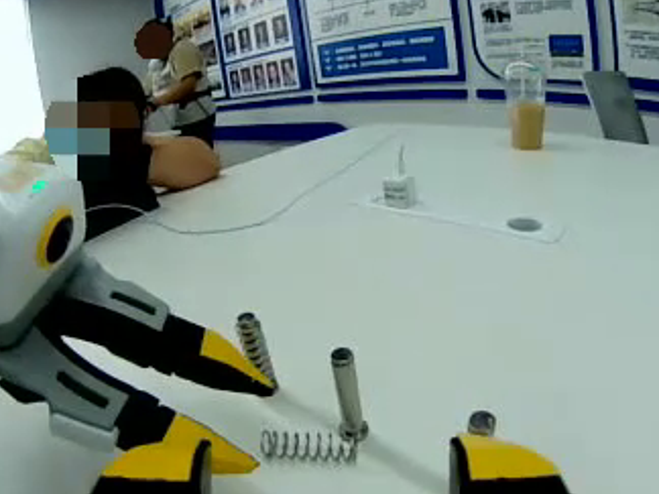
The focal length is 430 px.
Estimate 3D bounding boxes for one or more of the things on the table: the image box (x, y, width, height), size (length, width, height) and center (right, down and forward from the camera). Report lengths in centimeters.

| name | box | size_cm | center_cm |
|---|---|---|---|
| metal cylindrical pin | [332, 348, 36, 93] | [1.4, 1.0, 5.7] | [0.9, 8.0, 21.5] |

